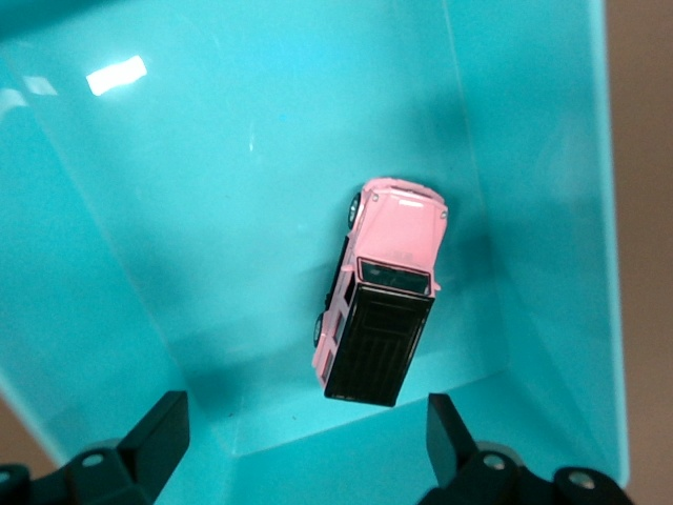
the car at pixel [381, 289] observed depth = 19.1 cm
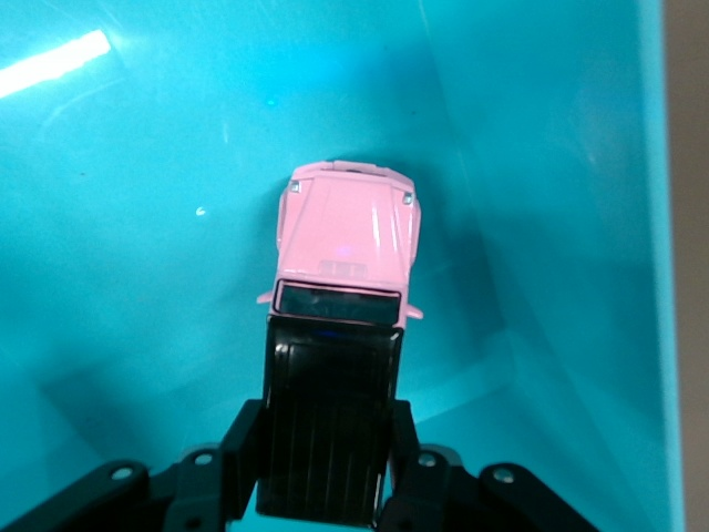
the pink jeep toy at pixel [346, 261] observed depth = 14.6 cm
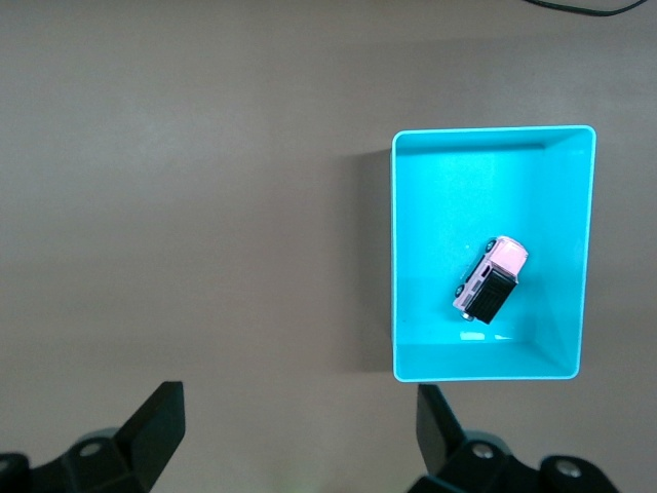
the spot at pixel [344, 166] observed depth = 55.0 cm
